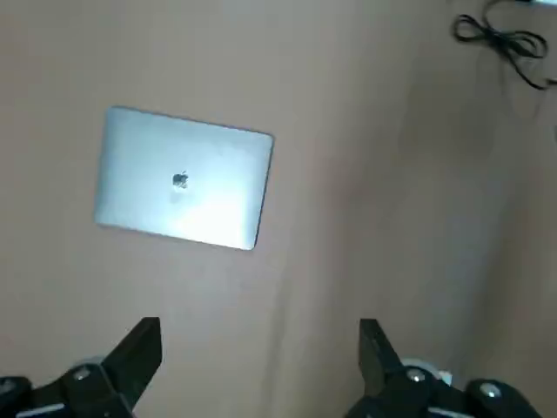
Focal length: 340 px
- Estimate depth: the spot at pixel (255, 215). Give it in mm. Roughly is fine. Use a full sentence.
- In camera coordinates, the spot at pixel (255, 215) has a depth of 616 millimeters.
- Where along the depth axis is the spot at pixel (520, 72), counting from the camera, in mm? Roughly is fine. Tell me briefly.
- The spot at pixel (520, 72) sits 596 millimeters from the camera.
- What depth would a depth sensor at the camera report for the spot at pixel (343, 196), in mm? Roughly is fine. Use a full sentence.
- Looking through the camera, the spot at pixel (343, 196) is about 616 millimeters away.
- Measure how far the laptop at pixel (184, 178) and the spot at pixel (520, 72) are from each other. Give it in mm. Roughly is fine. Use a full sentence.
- The distance of the laptop at pixel (184, 178) from the spot at pixel (520, 72) is about 630 millimeters.
